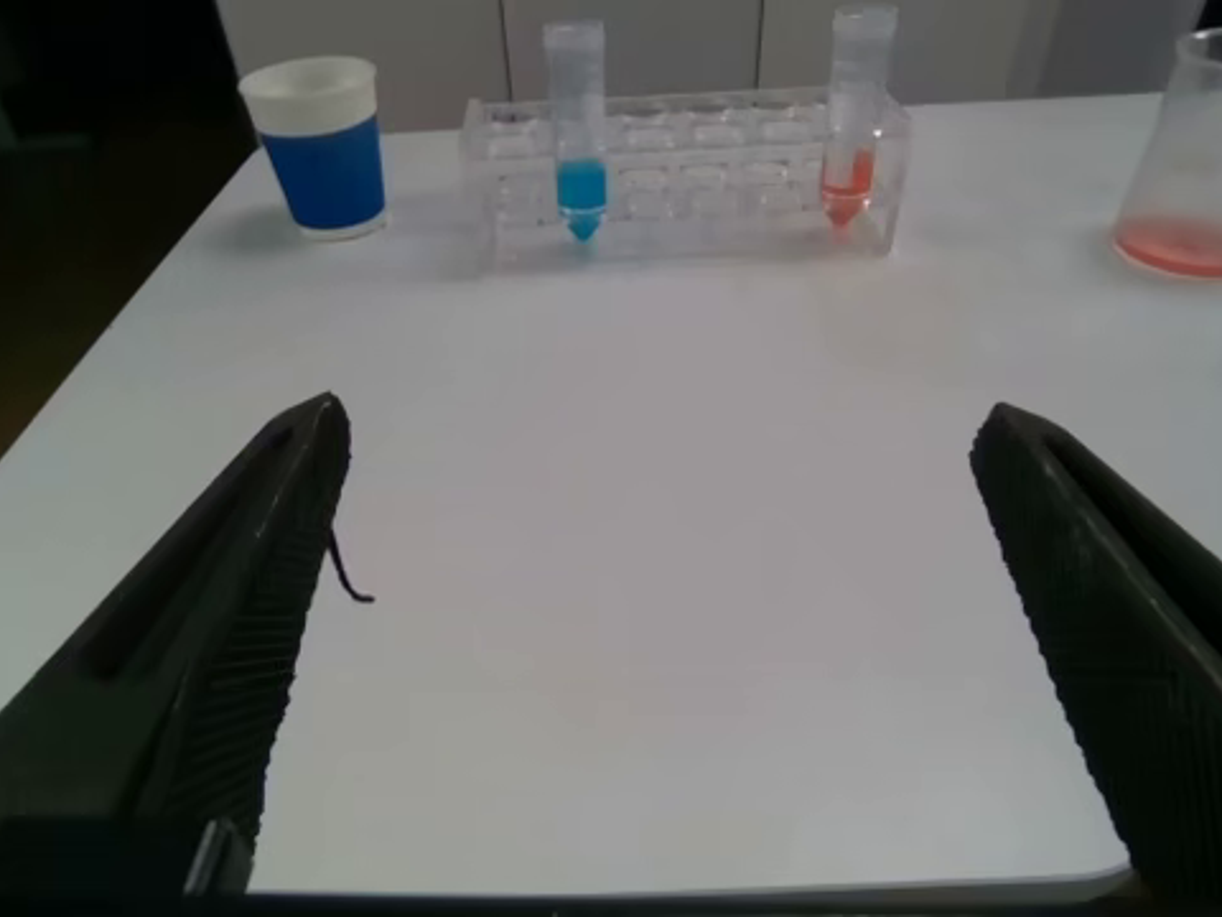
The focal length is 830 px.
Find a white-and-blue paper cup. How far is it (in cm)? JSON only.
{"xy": [311, 98], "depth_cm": 45.1}
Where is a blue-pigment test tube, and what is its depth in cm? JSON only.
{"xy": [574, 39], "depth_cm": 41.3}
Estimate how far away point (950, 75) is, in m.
1.094
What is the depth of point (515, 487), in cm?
33.4
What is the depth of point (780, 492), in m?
0.324
